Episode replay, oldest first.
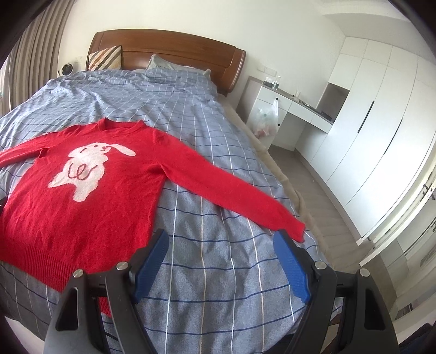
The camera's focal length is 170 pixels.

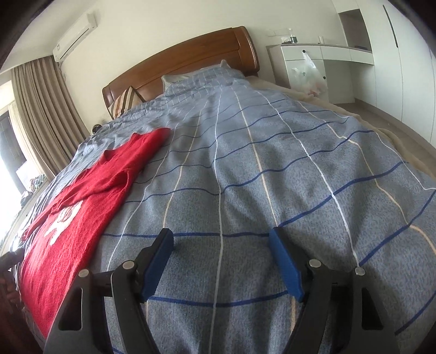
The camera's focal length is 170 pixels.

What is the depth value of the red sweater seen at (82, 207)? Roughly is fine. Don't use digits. twenty-one centimetres
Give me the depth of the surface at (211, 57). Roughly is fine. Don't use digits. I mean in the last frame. one hundred thirty-one centimetres
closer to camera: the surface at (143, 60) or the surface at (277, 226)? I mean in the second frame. the surface at (277, 226)
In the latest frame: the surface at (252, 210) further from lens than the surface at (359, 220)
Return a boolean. true
